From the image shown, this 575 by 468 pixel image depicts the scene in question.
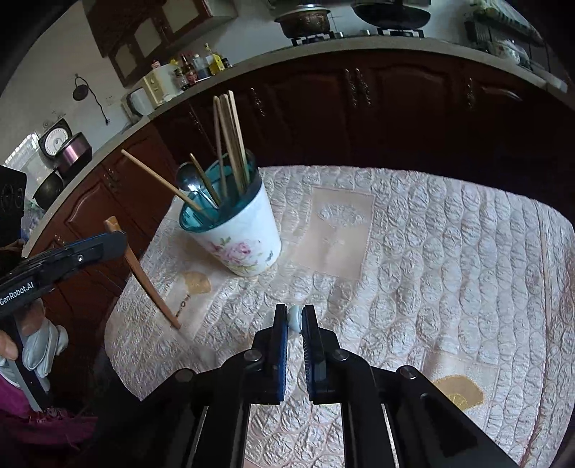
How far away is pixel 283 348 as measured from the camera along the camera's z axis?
0.281 ft

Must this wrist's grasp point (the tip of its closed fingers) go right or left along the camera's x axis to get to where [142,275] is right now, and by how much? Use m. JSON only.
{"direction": "left", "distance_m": 0.117}

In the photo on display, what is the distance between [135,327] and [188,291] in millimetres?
132

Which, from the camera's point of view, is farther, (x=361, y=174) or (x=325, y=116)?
(x=325, y=116)

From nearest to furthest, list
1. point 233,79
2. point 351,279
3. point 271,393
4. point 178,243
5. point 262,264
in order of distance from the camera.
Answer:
point 271,393 → point 351,279 → point 262,264 → point 178,243 → point 233,79

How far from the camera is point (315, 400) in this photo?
0.221 feet

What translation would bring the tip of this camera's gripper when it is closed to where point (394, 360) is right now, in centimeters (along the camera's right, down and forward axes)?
(10.7, 7.1, 6.2)

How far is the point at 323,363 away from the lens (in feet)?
0.252

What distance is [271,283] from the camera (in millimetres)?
297

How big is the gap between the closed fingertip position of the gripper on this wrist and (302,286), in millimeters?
152

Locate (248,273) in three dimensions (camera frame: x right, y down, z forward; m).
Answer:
(-0.058, 0.025, 0.311)

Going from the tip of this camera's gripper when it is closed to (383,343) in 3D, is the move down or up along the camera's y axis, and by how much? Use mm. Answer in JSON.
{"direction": "down", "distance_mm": 55}

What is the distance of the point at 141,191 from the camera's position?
1070 millimetres

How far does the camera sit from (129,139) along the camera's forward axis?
0.897m

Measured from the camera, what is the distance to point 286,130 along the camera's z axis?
2.800 feet

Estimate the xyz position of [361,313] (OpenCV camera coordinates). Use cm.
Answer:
(8.1, 6.4, 23.4)

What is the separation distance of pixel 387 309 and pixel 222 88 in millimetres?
1034

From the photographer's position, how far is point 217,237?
23.7 cm

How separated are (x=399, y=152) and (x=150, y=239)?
4.704ft

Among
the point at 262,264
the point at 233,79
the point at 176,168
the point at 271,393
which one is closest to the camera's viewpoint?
the point at 271,393

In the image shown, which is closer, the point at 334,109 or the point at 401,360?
the point at 401,360

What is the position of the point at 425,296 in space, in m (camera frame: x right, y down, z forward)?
(0.158, 0.047, 0.222)

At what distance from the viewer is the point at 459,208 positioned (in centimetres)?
23.2

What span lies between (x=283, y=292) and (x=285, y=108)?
2.649 ft

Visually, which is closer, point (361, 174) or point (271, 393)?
point (271, 393)

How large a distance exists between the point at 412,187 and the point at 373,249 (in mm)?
108

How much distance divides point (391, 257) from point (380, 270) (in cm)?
2.5
